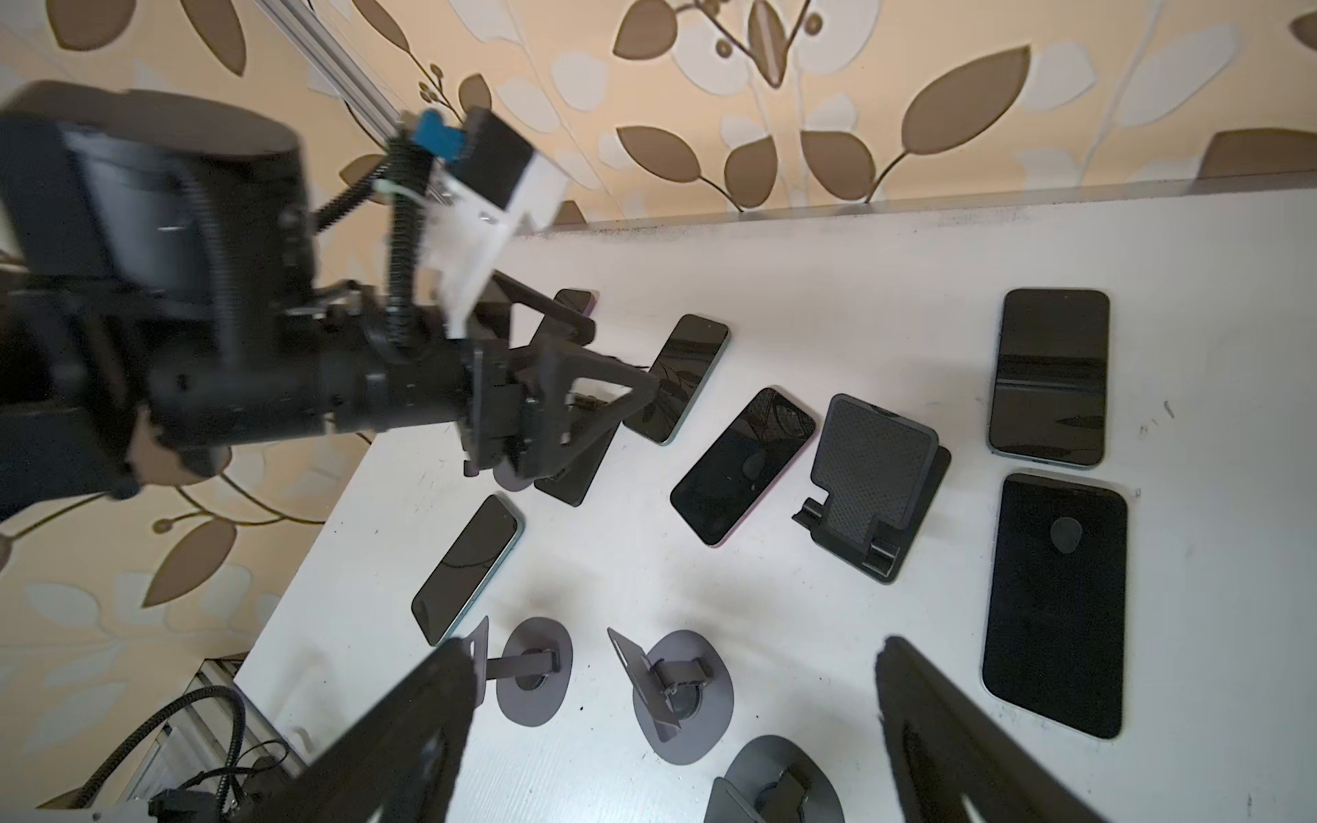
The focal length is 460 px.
[request] To push the black stand at (880,461) out of the shot without it ever being centred, should the camera turn left or right?
[reply] Left
[request] If the photo were flipped horizontally, which side would the phone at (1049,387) be on, right or left?
[reply] Left
[request] Gust hitting the phone on its centre-facing side: would it move left or right in the photo?
[reply] Right
